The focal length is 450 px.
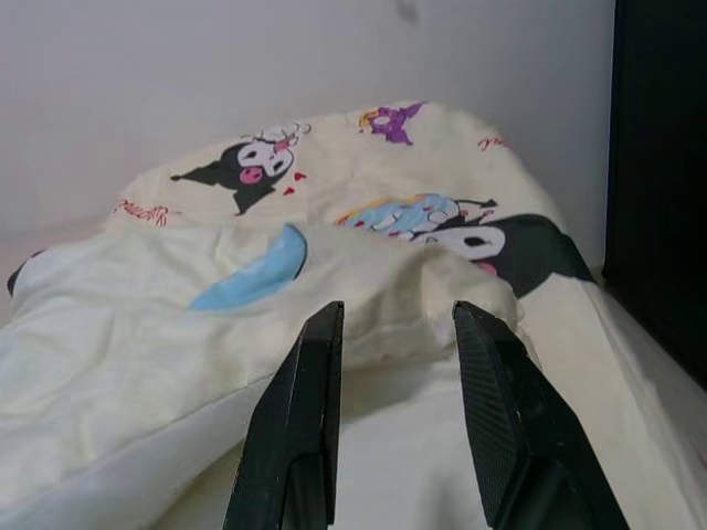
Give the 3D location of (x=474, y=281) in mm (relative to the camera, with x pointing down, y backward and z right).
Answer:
(11, -234, 62)

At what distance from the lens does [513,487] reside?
7.4 cm

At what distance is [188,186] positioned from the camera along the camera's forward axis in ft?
2.464

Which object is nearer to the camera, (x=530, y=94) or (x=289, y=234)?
(x=289, y=234)

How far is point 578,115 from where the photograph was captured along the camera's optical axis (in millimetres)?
904

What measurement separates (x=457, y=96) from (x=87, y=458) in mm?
869

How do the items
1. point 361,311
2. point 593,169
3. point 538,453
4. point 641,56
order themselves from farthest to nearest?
point 593,169 → point 641,56 → point 361,311 → point 538,453

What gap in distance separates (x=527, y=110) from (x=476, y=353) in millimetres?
924

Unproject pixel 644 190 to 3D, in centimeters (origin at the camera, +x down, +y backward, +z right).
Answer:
(-13.7, -87.0, 56.5)

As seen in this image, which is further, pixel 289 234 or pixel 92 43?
pixel 92 43

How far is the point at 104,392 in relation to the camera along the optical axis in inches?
8.36

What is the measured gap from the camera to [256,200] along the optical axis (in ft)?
2.225

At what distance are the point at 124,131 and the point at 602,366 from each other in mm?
936

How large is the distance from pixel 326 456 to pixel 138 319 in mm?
272

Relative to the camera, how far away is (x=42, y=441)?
19.6cm

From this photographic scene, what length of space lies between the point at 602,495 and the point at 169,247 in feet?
1.236

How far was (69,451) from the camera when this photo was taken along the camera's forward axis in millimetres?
187

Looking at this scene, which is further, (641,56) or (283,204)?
(641,56)

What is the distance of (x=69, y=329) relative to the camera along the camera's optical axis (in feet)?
1.028

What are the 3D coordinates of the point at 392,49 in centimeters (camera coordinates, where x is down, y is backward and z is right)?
(-40.1, -84.5, 7.2)

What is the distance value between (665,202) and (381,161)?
55.7cm

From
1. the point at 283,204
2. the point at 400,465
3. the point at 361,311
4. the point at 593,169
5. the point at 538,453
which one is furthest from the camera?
the point at 593,169

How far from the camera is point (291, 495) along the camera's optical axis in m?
0.066
